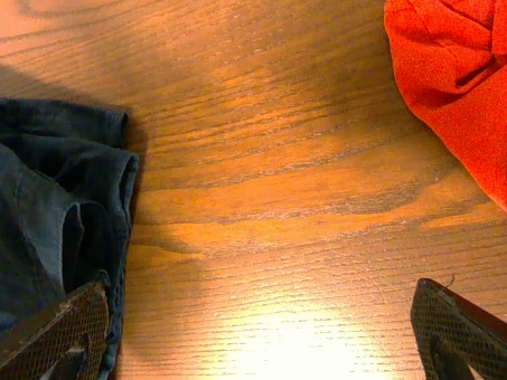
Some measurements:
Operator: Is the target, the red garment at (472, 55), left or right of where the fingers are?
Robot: Should be right.
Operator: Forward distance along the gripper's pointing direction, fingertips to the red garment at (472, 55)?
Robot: Roughly 0.133 m ahead of the tips.
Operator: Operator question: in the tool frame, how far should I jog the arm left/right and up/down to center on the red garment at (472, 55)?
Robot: It's 0.116 m to the right and 0.050 m up.
